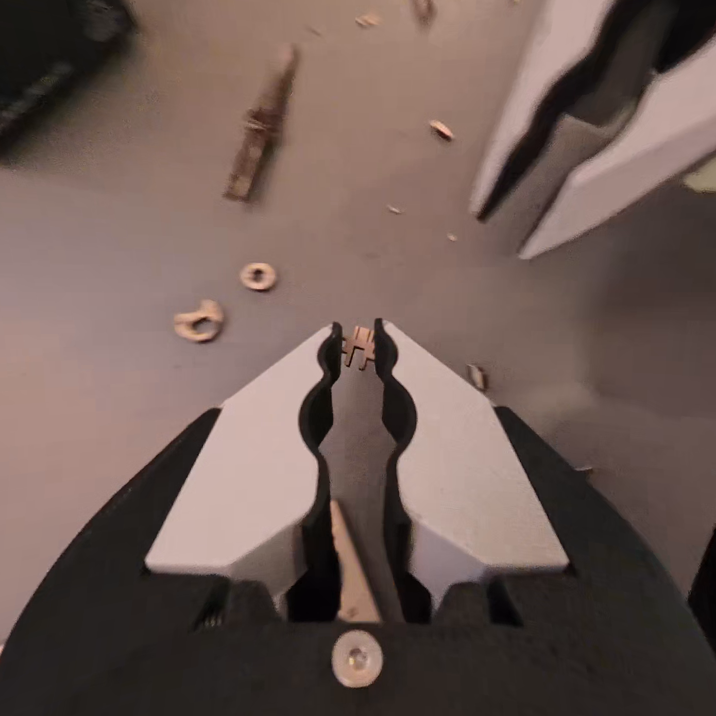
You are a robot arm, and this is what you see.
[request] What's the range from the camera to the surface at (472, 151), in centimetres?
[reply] The surface at (472, 151) appears at a camera distance of 20.2 cm.
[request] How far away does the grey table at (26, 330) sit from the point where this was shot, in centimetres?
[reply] The z-distance from the camera to the grey table at (26, 330) is 17.3 cm.
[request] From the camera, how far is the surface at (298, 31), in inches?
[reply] Relative to the camera, the surface at (298, 31) sits at a depth of 8.4 in.
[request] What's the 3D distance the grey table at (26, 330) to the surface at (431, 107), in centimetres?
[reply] Straight-line distance, the grey table at (26, 330) to the surface at (431, 107): 20.9 cm.
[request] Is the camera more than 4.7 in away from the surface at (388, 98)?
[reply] Yes.
